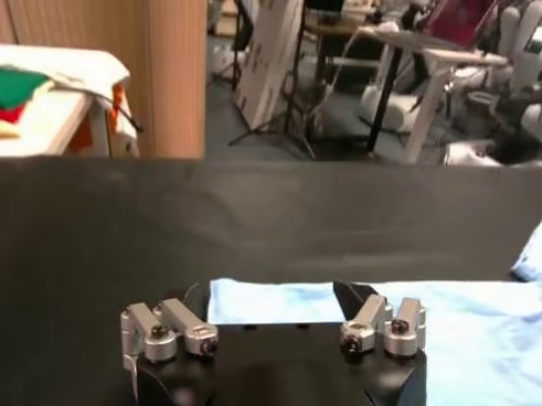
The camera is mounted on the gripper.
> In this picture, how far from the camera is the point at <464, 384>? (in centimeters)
25.7 cm
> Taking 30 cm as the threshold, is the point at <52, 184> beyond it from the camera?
yes
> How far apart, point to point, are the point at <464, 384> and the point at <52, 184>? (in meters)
0.423 m
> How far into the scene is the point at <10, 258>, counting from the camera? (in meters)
0.294 m
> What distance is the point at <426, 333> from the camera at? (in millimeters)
290 mm
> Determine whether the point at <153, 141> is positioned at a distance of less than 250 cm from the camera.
yes
